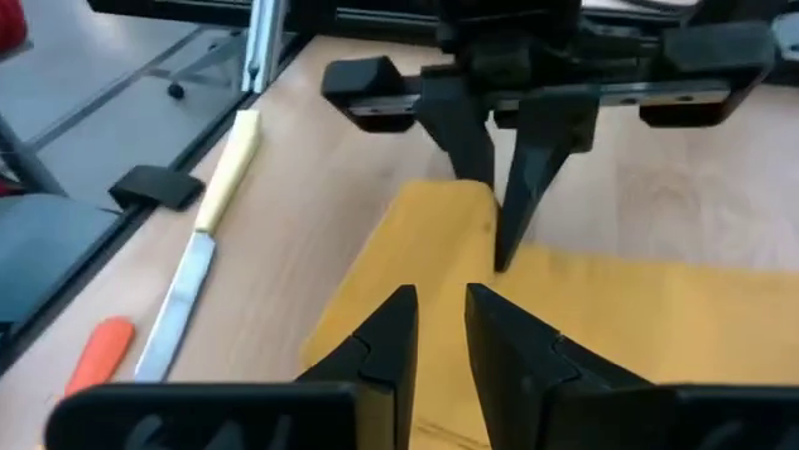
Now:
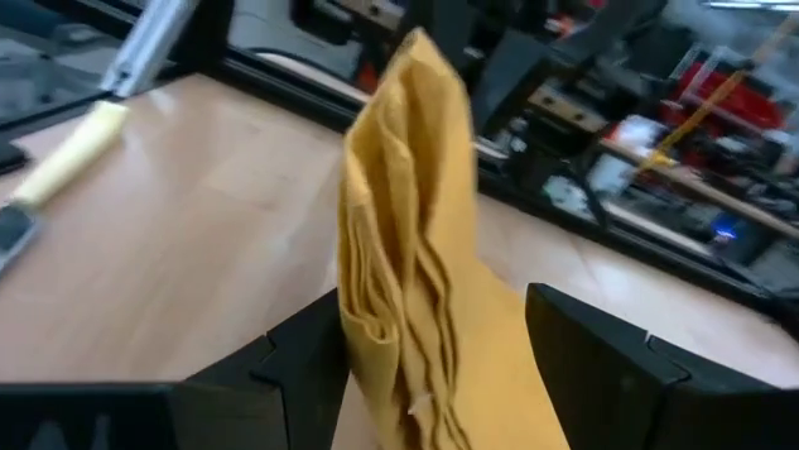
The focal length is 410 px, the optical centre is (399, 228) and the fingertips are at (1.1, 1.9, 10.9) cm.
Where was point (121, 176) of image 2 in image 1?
[267, 176]
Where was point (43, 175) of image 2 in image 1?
[209, 201]
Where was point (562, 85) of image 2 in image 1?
out of view
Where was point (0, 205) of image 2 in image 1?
[191, 234]
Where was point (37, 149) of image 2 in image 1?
[206, 175]
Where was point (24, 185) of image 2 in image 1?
[199, 214]
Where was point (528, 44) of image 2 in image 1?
out of view
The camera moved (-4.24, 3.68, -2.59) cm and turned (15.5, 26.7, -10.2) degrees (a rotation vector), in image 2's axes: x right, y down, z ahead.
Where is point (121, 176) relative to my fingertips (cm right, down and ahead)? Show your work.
Same point in image 1: (267, 176)
Lens distortion: small
Corrected for the turn = (267, 176) rotated by (-15.5, -26.7, 10.2) degrees = (4, 240)
Parallax in x = 4 - 121 = -117 px
Pixels from centre = 4 - 399 = -395 px
Depth = (focal length * move right - pixels from centre * move ahead) / parallax = (410 * (-4.24) - (-395) * (-2.59)) / (-117) = (-1738.4 - 1023.05) / (-117) = -2761.45 / (-117) = 23.6 cm
Right of the camera ~ -16.2 cm
Down from the camera ~ -3.1 cm
Offset = (right, down, depth) - fingertips = (-16.2, -3.1, 23.6) - (1.1, 1.9, 10.9) = (-17.3, -5.0, 12.7) cm
Between the fingers? no
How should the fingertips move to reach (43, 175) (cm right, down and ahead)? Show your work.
Same point in image 1: (209, 201)
Lens distortion: small
Corrected for the turn = (209, 201) rotated by (-15.5, -26.7, 10.2) degrees = (-119, 256)
Parallax in x = -119 - 43 = -162 px
Pixels from centre = -119 - 399 = -518 px
Depth = (focal length * move right - pixels from centre * move ahead) / parallax = (410 * (-4.24) - (-518) * (-2.59)) / (-162) = (-1738.4 - 1341.62) / (-162) = -3080.02 / (-162) = 19.0 cm
Right of the camera ~ -16.7 cm
Down from the camera ~ -2.5 cm
Offset = (right, down, depth) - fingertips = (-16.7, -2.5, 19.0) - (1.1, 1.9, 10.9) = (-17.8, -4.4, 8.1) cm
Between the fingers? no
